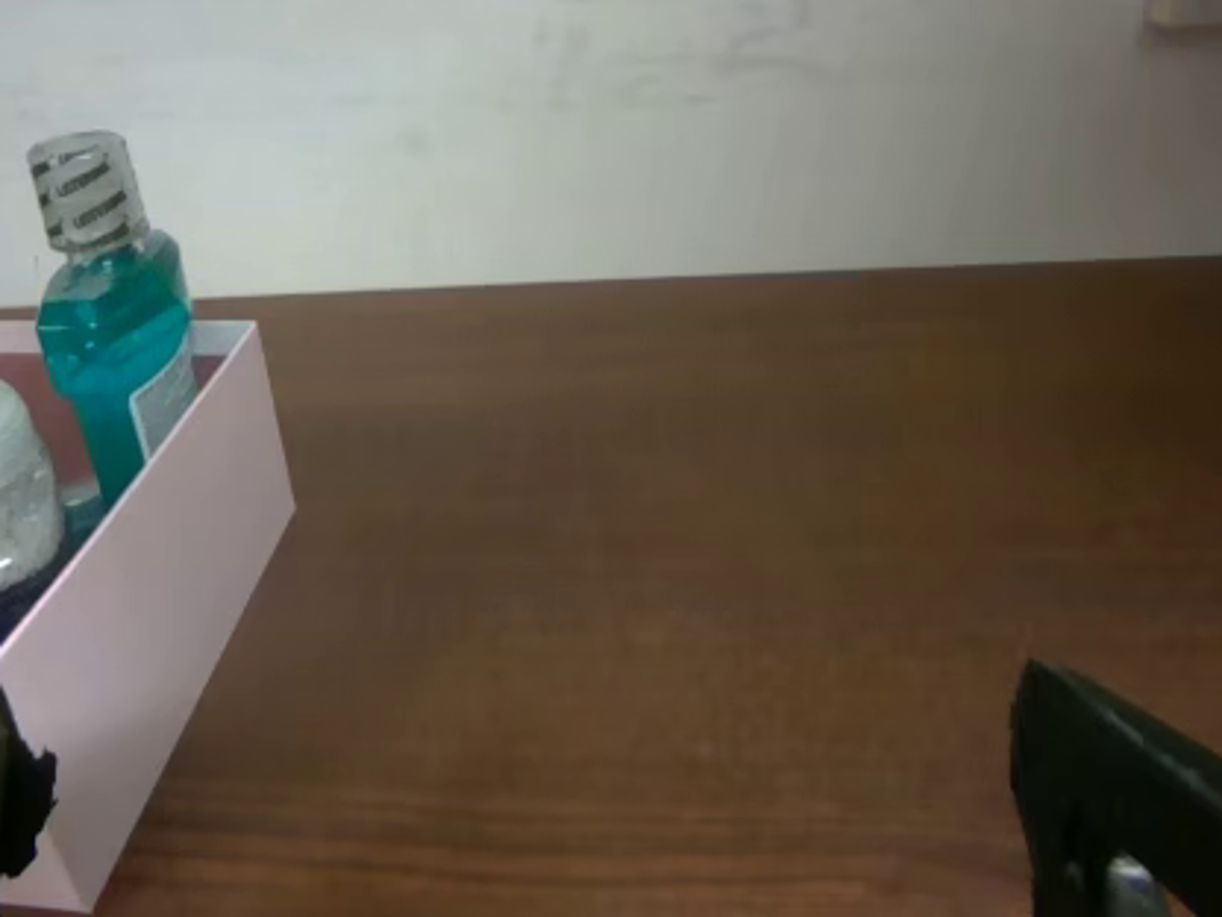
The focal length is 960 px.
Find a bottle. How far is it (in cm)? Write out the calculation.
Position in the image: (116, 304)
Edges: (38, 324), (190, 313)
Span in the image = √((190 - 38)² + (324 - 313)²) = 152 px
True span ≈ 5.2 cm
Depth = focal length · true span / span in the image = 960 · 5.2 / 152 = 32.8 cm
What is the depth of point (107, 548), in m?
0.267
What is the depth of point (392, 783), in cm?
29.5
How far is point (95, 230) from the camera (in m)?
0.308
